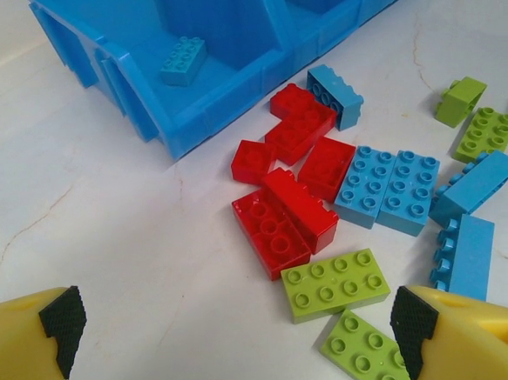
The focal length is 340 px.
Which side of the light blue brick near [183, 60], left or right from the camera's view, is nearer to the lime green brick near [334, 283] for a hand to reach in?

Right.

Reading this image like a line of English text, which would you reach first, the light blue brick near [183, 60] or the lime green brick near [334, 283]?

The light blue brick.

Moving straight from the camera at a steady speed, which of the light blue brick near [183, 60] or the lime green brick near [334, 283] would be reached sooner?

The lime green brick.

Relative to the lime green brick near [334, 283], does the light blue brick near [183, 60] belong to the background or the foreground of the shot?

The background.

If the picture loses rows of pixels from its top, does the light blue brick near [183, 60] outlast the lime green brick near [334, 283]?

No.

